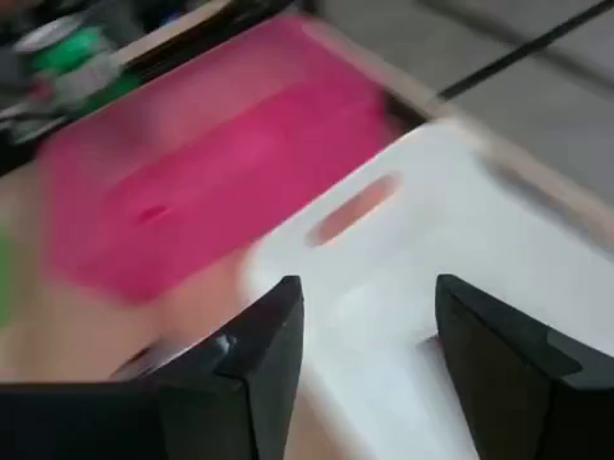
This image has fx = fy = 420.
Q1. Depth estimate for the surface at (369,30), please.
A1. about 210.3 cm

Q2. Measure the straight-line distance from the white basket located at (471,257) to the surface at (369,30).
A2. about 214.4 cm

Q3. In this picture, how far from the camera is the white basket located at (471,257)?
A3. about 24.6 cm

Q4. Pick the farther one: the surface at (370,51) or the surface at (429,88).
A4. the surface at (370,51)

